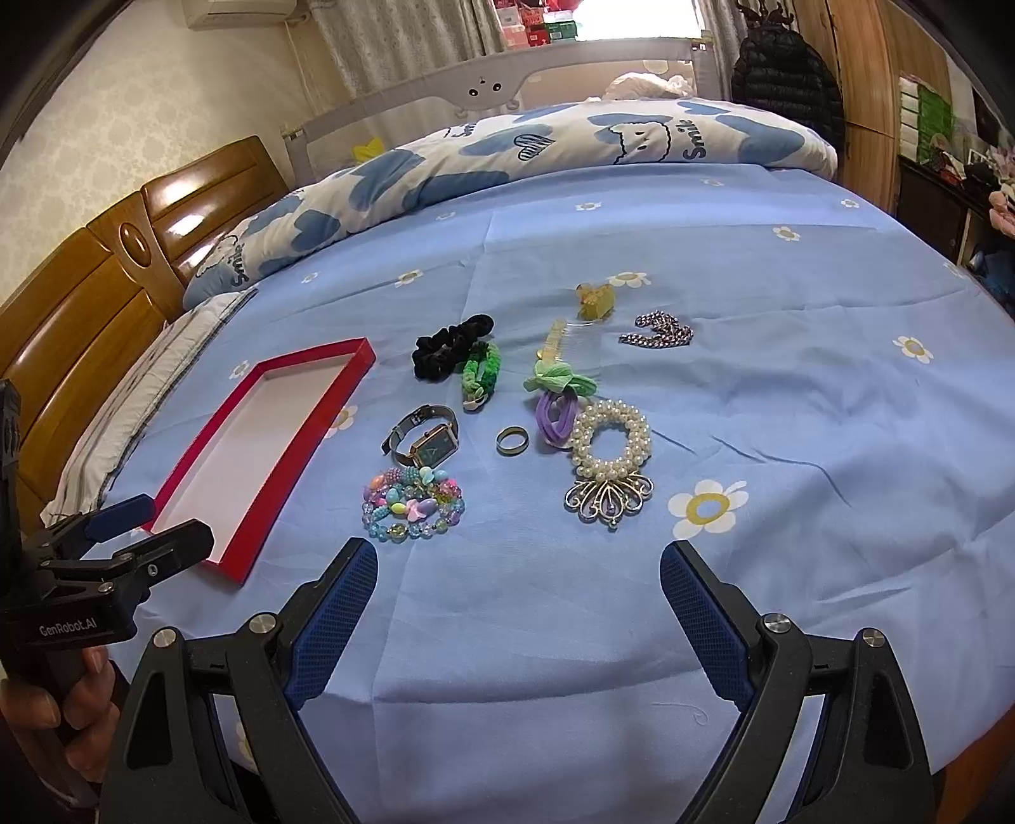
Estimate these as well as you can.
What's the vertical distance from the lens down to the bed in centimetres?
19.2cm
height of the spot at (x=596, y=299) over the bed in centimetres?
1.7cm
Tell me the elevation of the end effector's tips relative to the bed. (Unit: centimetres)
7.7cm
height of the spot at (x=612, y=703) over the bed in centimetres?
0.0cm
